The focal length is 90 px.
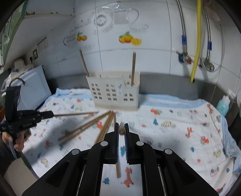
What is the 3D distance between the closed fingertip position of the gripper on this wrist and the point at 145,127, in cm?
18.7

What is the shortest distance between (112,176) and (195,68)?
51.7 cm

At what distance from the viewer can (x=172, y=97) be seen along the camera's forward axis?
404 millimetres

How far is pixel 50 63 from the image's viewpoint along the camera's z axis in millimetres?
490

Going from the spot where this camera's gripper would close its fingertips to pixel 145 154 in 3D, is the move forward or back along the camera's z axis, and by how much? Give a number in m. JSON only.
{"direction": "back", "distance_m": 0.070}

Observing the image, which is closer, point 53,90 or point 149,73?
point 149,73

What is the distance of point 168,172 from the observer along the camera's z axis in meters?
0.04

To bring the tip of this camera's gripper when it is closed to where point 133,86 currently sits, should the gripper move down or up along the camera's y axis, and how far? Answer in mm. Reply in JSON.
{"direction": "up", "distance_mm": 90}

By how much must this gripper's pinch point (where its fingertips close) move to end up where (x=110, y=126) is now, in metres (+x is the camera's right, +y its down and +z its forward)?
(-0.033, 0.045, 0.177)

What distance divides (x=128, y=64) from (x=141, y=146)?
15.69 inches

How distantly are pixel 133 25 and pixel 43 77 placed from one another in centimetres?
63.0

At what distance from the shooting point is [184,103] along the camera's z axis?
0.37 meters

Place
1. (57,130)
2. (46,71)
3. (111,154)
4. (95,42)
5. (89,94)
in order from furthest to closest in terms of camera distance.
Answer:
1. (46,71)
2. (89,94)
3. (95,42)
4. (57,130)
5. (111,154)

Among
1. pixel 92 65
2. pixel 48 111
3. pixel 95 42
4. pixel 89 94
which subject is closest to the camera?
pixel 48 111

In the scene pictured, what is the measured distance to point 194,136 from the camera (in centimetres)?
22.1

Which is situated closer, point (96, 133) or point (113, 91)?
point (96, 133)

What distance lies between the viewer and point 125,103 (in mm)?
348

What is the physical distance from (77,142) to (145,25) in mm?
517

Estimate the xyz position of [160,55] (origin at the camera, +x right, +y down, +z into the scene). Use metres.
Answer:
(0.178, -0.206, 0.341)

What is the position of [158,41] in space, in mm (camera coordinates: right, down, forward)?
(162, -258, 309)

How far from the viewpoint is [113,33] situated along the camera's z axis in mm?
330

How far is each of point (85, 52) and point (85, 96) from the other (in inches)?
9.28

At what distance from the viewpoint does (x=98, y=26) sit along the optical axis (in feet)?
1.04

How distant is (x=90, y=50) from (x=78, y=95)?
0.26 m

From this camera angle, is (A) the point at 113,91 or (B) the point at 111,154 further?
(A) the point at 113,91

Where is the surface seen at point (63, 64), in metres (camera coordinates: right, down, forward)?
(-0.364, -0.245, 0.477)

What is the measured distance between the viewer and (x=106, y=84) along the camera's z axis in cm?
31.4
